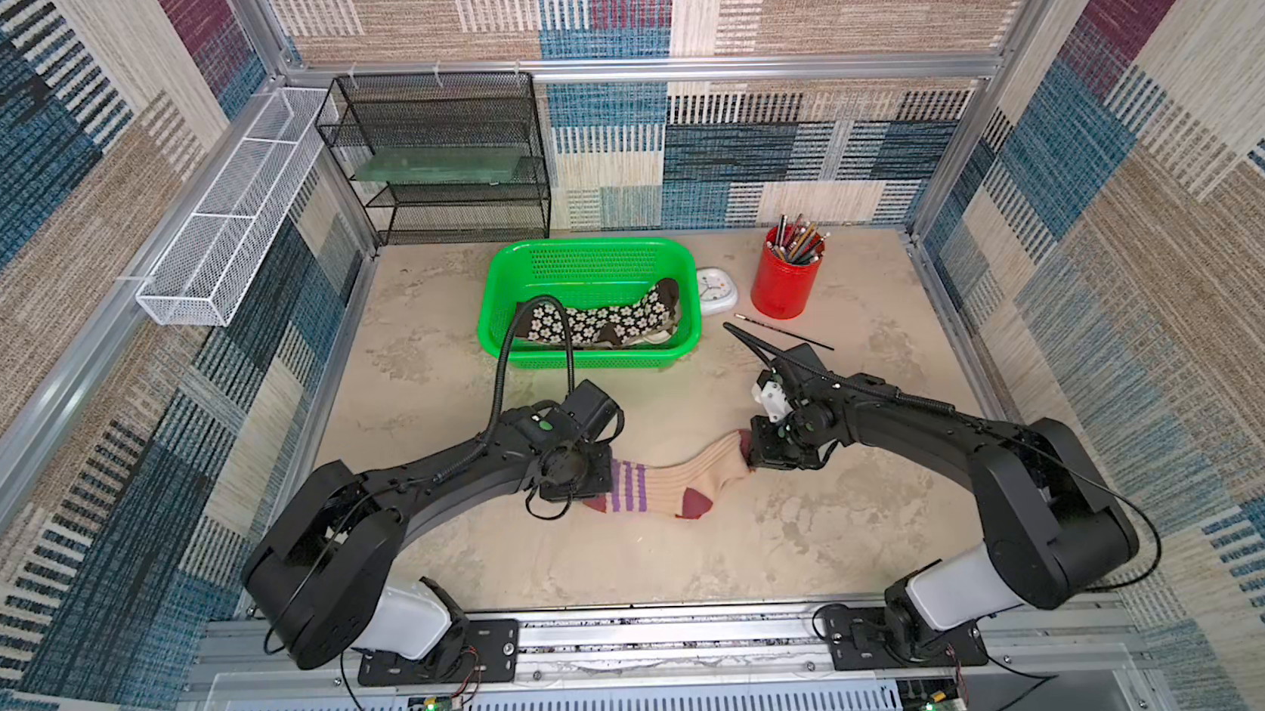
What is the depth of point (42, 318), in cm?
56.1
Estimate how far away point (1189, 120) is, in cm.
66.5
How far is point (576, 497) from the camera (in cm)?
76.2
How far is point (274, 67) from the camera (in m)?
0.926
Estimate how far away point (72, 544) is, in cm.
58.7
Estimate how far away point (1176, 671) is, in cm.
71.0
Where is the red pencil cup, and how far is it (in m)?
(787, 265), 0.983 m
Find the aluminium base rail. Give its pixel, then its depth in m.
(838, 666), 0.733 m
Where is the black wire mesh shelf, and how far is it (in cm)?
(437, 153), 108.5 cm
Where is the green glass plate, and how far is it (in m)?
(485, 163), 1.088 m
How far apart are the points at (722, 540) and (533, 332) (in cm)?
46.1
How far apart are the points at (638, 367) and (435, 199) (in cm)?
53.8
